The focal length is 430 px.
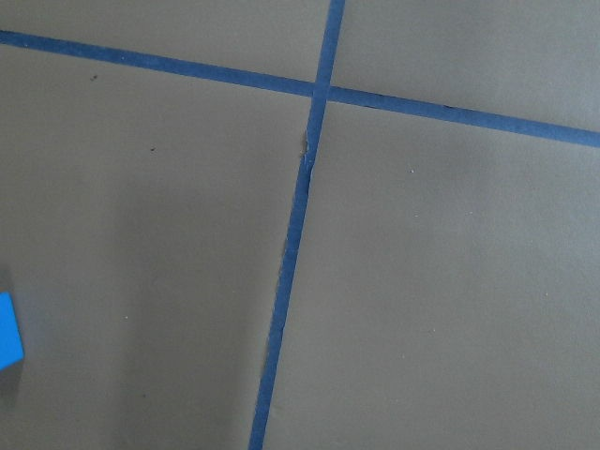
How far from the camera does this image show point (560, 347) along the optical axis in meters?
0.308

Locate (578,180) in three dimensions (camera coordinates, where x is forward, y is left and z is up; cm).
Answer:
(30.1, -19.3, 3.0)

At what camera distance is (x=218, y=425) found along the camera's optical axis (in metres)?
0.316

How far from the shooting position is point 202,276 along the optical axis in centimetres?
31.1

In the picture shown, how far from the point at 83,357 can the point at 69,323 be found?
27 mm

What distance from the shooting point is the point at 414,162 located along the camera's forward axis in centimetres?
30.3

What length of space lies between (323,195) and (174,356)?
0.522ft

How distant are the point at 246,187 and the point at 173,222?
5.8cm

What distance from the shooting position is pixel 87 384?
31.7 cm

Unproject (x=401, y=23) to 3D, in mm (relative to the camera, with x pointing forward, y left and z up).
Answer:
(298, -69, 138)

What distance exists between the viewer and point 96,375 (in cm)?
31.7

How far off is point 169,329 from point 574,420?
0.299 metres

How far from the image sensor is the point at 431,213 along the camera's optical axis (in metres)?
0.305

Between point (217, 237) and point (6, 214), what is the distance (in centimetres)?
15.5

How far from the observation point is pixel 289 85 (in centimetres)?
30.2

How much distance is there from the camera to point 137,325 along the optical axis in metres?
0.314

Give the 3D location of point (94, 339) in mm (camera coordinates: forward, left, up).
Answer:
(316, 151, -85)

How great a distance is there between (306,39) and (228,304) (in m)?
0.194
